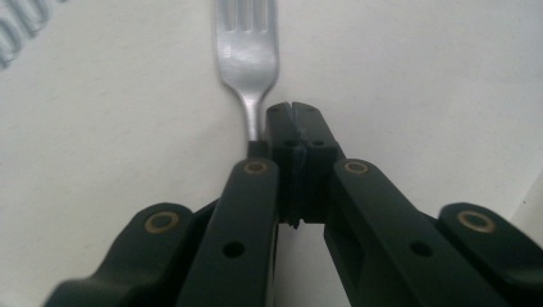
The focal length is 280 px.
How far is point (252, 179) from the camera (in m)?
0.076
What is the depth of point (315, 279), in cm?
11.4
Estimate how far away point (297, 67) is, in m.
0.111
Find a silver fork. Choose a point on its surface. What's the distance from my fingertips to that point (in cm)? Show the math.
Where the fingertips would meet: pixel (283, 141), depth ~ 10.8 cm
Silver fork: pixel (247, 58), depth ~ 10.7 cm
Ahead = object depth - fingertip depth = 10.7 - 10.8 = -0.1 cm
Right of the fingertips ~ -1.4 cm
Down from the fingertips ~ -3.2 cm
Total distance = sqrt(ahead**2 + right**2 + down**2) = sqrt((-0.1)**2 + (-1.4)**2 + (-3.2)**2) = 3.5 cm
